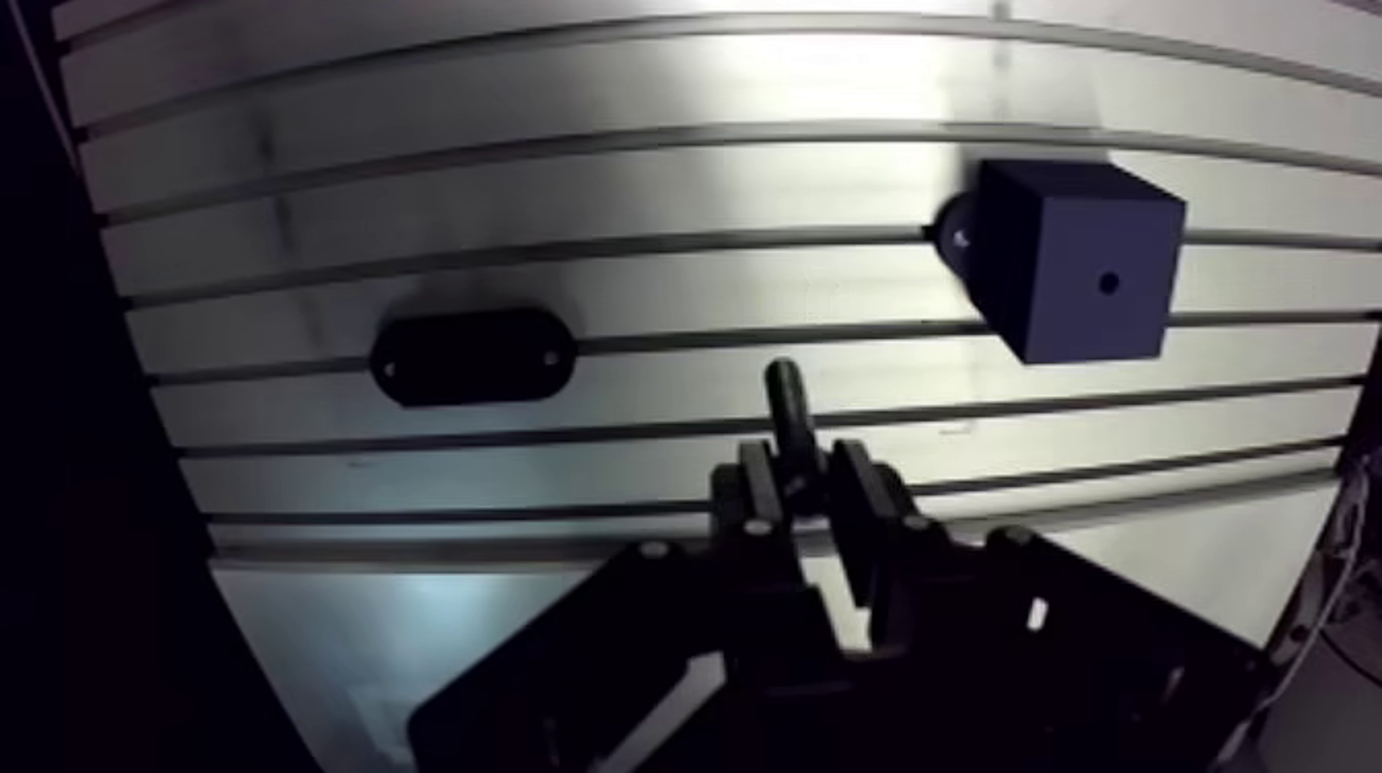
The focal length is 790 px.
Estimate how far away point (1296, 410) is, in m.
0.40
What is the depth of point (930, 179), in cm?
34.2
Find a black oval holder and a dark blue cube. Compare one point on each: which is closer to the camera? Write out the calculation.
Black oval holder: pixel (471, 356), depth ≈ 36.9 cm
Dark blue cube: pixel (1080, 258), depth ≈ 28.6 cm
Compare the depths: 28.6 < 36.9
Closer to the camera: dark blue cube
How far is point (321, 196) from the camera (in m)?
0.34
